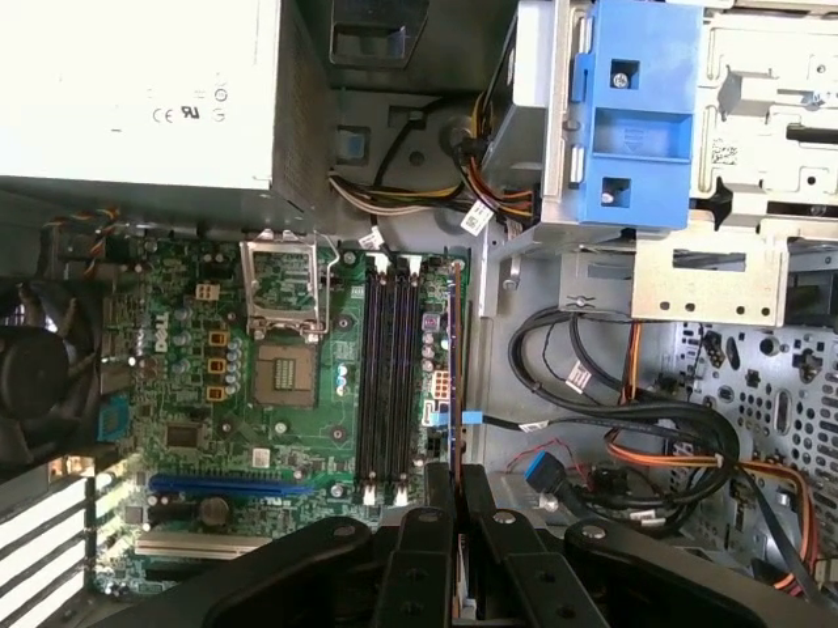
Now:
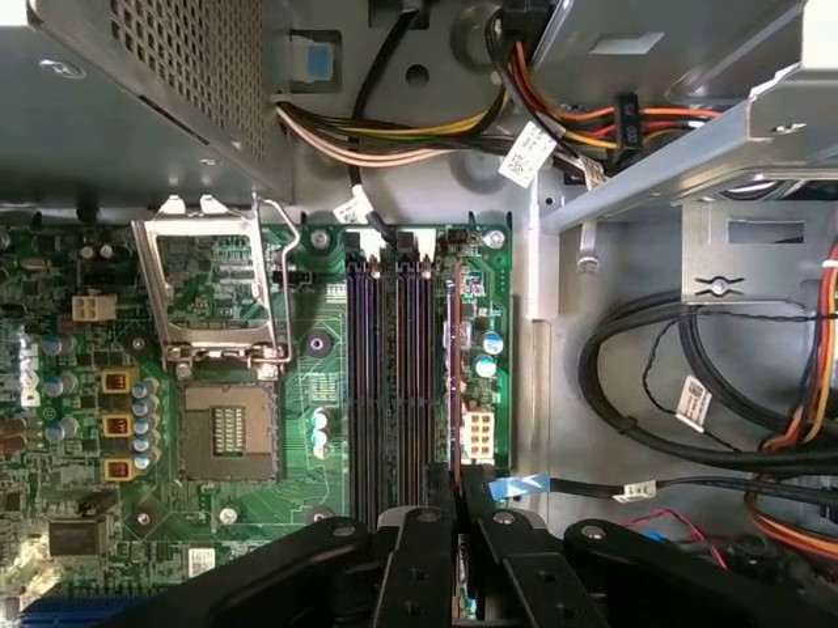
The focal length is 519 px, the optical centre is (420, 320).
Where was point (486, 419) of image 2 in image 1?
[445, 375]
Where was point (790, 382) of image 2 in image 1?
[645, 367]
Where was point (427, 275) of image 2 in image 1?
[415, 284]
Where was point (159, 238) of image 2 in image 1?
[254, 253]
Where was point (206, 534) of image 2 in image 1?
[265, 440]
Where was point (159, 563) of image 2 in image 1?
[234, 456]
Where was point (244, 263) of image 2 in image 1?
[301, 270]
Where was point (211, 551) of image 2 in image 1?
[267, 451]
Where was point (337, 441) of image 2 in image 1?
[352, 385]
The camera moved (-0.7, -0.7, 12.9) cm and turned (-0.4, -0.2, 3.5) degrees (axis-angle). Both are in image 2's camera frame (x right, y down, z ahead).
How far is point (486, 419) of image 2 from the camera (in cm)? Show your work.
Match in image 1: (445, 375)
Lens distortion: small
Corrected for the turn = (445, 375) rotated by (0.4, 0.2, -3.5) degrees = (450, 370)
Shift in y = 370 − 419 = -49 px
Pixels from centre = 370 − 320 = 50 px
Depth = (focal length × move down − pixels from centre × move ahead) / shift = (519 × (-0.7) − 50 × 12.9) / (-49) = (-363.3 − 645) / (-49) = -1008.3 / (-49) = 20.6 cm
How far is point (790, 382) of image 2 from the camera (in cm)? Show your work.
Match in image 1: (645, 367)
Lens distortion: small
Corrected for the turn = (645, 367) rotated by (0.4, 0.2, -3.5) degrees = (649, 350)
Shift in x = 649 − 790 = -141 px
Pixels from centre = 649 − 420 = 229 px
Depth = (focal length × move right − pixels from centre × move ahead) / shift = (519 × (-0.7) − 229 × 12.9) / (-141) = (-363.3 − 2954.1) / (-141) = -3317.4 / (-141) = 23.5 cm
